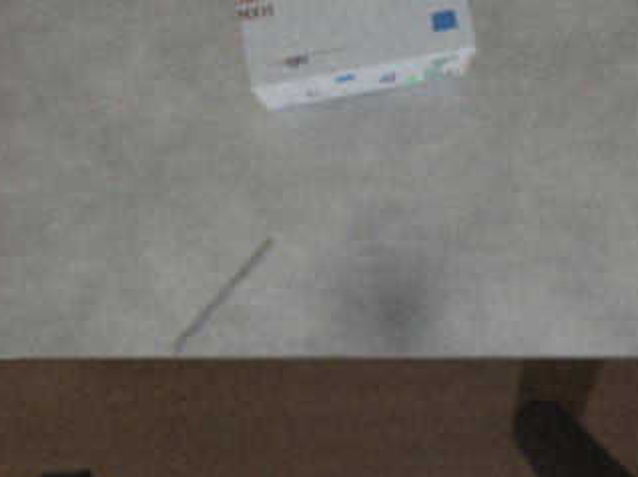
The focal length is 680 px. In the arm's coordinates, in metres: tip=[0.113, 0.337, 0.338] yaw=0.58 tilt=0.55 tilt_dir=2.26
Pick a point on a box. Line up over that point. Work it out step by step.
Box: pixel (358, 29)
Where the gripper would land: (389, 291)
Error right in the picture: about -0.012 m
Error up in the picture: about 0.133 m
Picture right, in the arm's axes = (cos(yaw), sin(yaw)) = (cos(0.58), sin(0.58)) = (0.836, 0.548)
Picture up, in the arm's axes = (-sin(yaw), cos(yaw)) = (-0.548, 0.836)
Move = error right * picture right + error up * picture up = -0.012 * (0.836, 0.548) + 0.133 * (-0.548, 0.836) = (-0.083, 0.105) m
Target = tip + move = (0.113, 0.337) + (-0.083, 0.105) = (0.030, 0.442) m
Length of the move = sqrt((-0.083)^2 + 0.105^2) = 0.134 m
Lined up before the move (within 0.02 m)? 0.134 >= 0.02, so no
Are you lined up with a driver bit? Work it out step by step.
Driver bit: pixel (221, 299)
Where the gripper would land: (389, 291)
Error right in the picture: about -0.093 m
Error up in the picture: about -0.002 m
Picture right, in the arm's axes = (cos(yaw), sin(yaw)) = (cos(0.58), sin(0.58)) = (0.836, 0.548)
Picture up, in the arm's axes = (-sin(yaw), cos(yaw)) = (-0.548, 0.836)
Move = error right * picture right + error up * picture up = -0.093 * (0.836, 0.548) + (-0.002) * (-0.548, 0.836) = (-0.077, -0.053) m
Target = tip + move = (0.113, 0.337) + (-0.077, -0.053) = (0.036, 0.284) m
Length of the move = sqrt((-0.077)^2 + (-0.053)^2) = 0.093 m
Lined up (within 0.02 m)? 0.093 >= 0.02, so no
